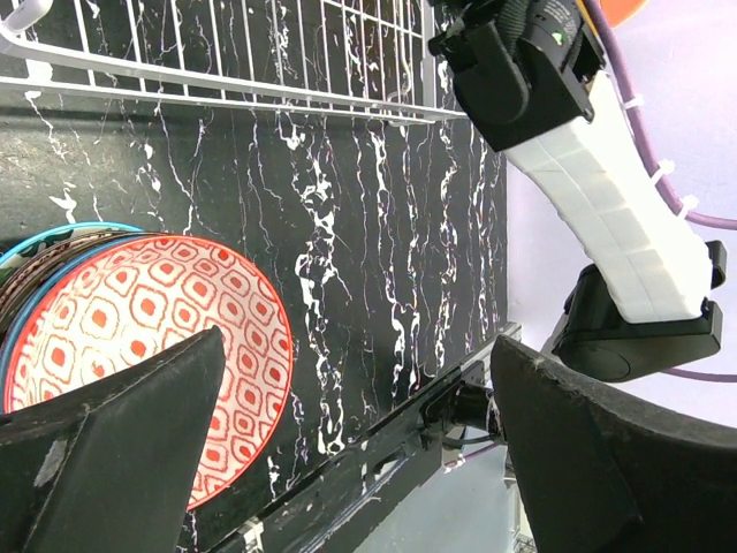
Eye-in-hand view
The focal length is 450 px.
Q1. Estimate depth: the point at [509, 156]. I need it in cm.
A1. 28.0 centimetres

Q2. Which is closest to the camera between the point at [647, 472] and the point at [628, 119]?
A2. the point at [647, 472]

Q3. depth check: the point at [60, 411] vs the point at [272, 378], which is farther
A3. the point at [272, 378]

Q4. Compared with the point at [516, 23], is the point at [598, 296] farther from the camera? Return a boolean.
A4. true

